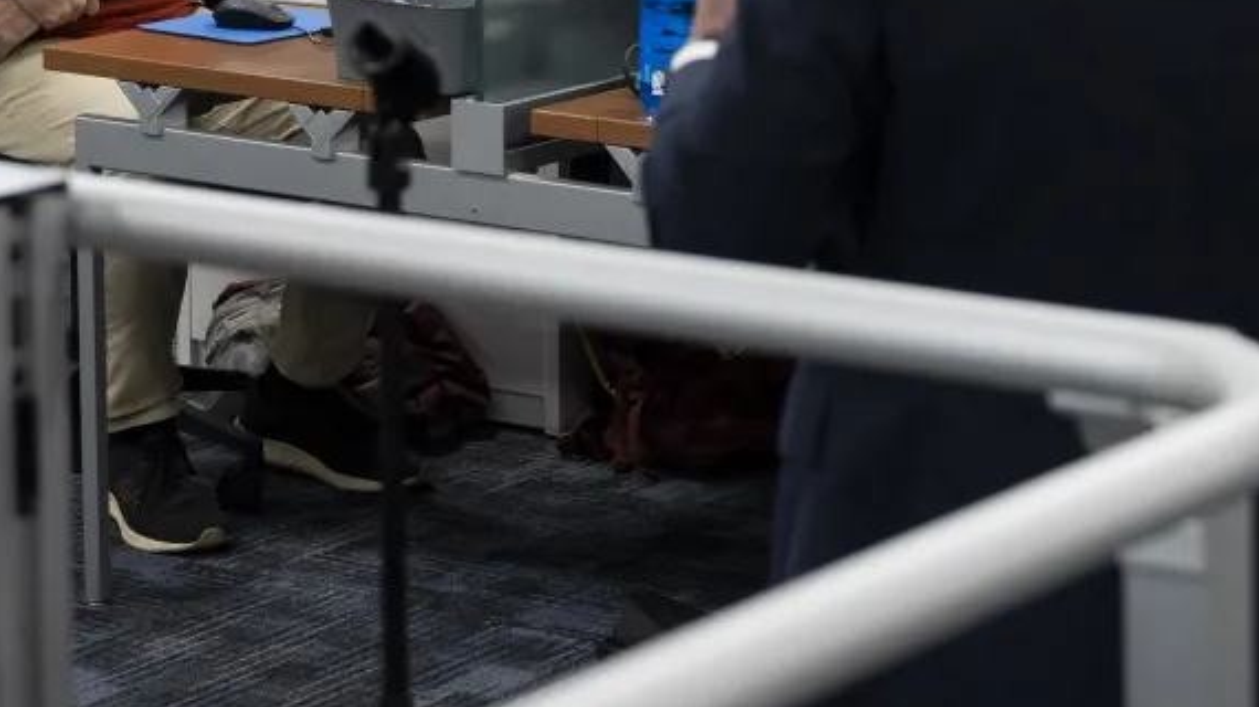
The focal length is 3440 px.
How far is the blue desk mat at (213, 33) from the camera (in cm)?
425.8
